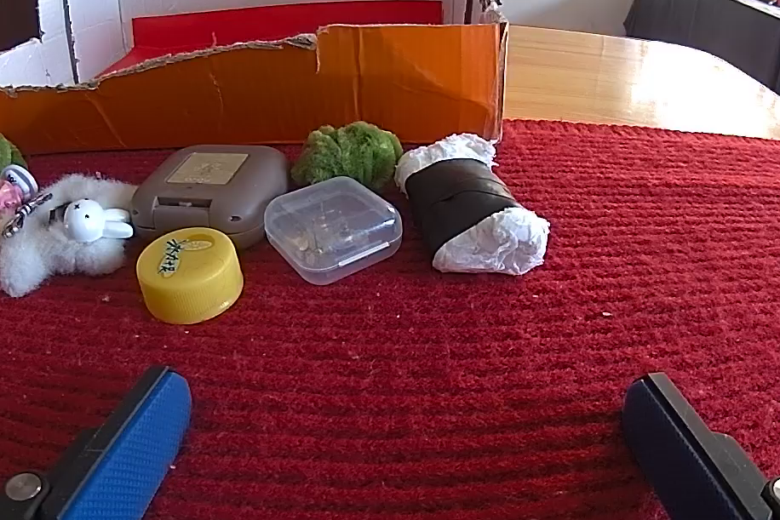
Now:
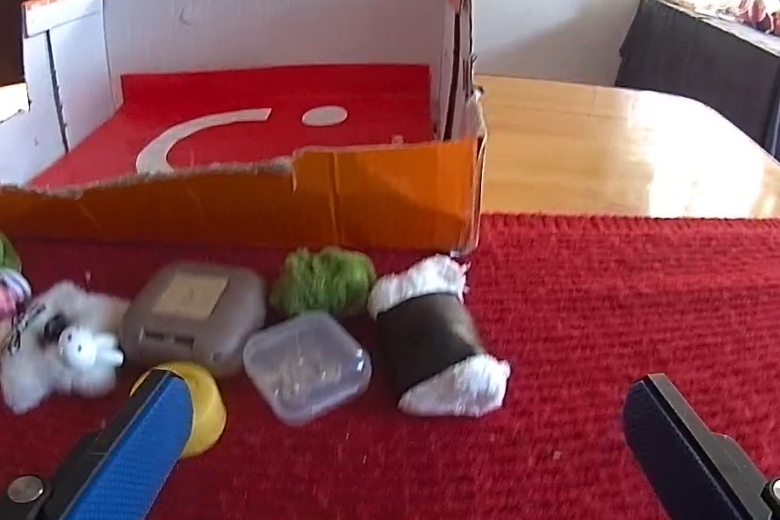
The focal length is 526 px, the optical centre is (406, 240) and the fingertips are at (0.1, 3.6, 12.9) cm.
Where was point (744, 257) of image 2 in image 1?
[766, 166]
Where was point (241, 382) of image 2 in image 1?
[260, 249]
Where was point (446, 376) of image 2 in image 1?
[484, 226]
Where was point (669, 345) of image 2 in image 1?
[704, 226]
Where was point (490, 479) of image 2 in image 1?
[538, 335]
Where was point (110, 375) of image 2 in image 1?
[117, 250]
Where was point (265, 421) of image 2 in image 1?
[286, 285]
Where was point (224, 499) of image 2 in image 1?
[239, 360]
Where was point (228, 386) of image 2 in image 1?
[246, 254]
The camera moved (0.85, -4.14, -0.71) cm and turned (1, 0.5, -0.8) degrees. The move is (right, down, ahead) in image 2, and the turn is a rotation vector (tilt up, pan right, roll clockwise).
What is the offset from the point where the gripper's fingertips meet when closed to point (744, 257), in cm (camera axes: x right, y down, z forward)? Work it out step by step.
Match in image 1: (766, 166)
Lens distortion: too large to triangulate
Depth by eye: about 23.3 cm
Right of the camera: about 17.6 cm
Down from the camera: about 0.9 cm
Offset = (right, down, depth) - fingertips = (17.6, 0.9, 23.3) - (0.1, 3.6, 12.9) = (17.5, -2.7, 10.4) cm
If I closed now, would that point be between the fingertips? no
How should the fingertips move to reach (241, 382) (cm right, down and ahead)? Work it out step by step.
Match in image 1: (260, 249)
Lens distortion: small
With the camera's turn undone = (260, 249) rotated by (-1, -0.5, 0.8) degrees = (255, 256)
Parallax in y = 256 - 382 = -126 px
Pixels from centre = 256 - 240 = 16 px
Depth = (focal length * move down - pixels from centre * move ahead) / parallax = (526 * (-4.14) - 16 * (-0.71)) / (-126) = (-2177.64 - (-11.36)) / (-126) = -2166.28 / (-126) = 17.2 cm
Right of the camera: about -5.8 cm
Down from the camera: about 5.0 cm
Offset = (right, down, depth) - fingertips = (-5.8, 5.0, 17.2) - (0.1, 3.6, 12.9) = (-5.9, 1.4, 4.3) cm
If I closed now, would that point be between the fingertips? no
